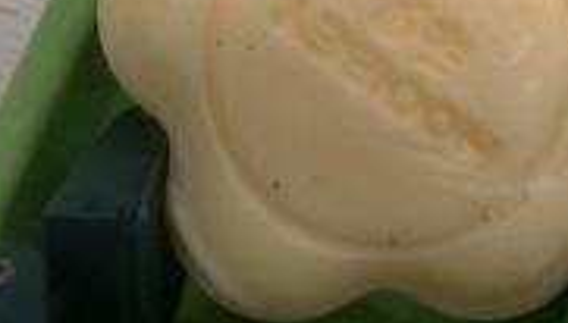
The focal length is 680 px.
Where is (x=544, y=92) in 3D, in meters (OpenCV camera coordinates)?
(0.027, -0.007, 0.070)

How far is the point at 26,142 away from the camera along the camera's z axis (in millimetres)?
100

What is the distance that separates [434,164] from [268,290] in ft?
0.08

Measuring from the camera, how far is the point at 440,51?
0.225ft

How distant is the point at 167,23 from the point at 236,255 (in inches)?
1.04

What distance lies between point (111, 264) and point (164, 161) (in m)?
0.02

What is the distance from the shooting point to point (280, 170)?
0.07 metres

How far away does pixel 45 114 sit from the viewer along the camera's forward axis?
0.10 m

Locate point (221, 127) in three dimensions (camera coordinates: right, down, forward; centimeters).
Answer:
(-0.7, -0.4, 7.4)

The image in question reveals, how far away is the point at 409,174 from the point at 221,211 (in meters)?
0.02

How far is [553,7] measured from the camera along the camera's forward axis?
68 millimetres

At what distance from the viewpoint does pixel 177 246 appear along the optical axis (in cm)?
8.4

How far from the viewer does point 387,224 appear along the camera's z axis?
0.243 feet

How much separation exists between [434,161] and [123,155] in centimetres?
3.6

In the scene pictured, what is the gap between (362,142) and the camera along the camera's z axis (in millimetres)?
72

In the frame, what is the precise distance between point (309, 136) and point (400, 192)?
0.038ft

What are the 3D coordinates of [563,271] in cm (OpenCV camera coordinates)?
(3.2, 1.3, 7.7)

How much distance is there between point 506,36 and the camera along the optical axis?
0.224ft
